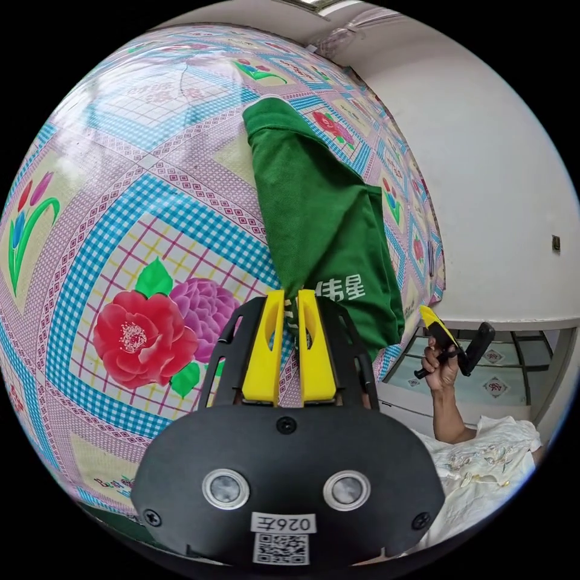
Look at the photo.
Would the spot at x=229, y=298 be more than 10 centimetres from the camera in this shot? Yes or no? yes
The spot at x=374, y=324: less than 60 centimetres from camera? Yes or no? yes
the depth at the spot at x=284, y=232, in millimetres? Close to 169 millimetres.
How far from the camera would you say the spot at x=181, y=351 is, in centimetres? About 13.5 centimetres from the camera.
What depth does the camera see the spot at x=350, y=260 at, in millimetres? Approximately 252 millimetres.
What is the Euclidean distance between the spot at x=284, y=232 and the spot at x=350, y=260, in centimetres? The distance is about 13.0 centimetres.
